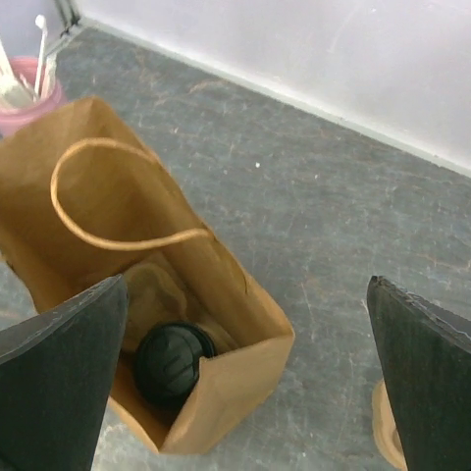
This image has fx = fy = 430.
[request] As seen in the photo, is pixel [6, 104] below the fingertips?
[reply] No.
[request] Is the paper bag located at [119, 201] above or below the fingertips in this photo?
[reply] Above.
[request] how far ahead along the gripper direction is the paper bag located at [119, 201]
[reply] Roughly 239 millimeters.
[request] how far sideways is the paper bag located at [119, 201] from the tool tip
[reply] Left by 142 millimeters.
